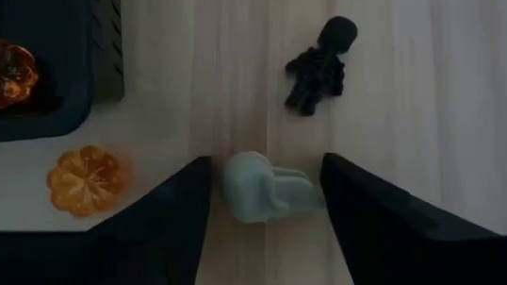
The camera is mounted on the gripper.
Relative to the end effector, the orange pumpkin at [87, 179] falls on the left.
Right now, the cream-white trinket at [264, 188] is 1.7 cm from the gripper tips.
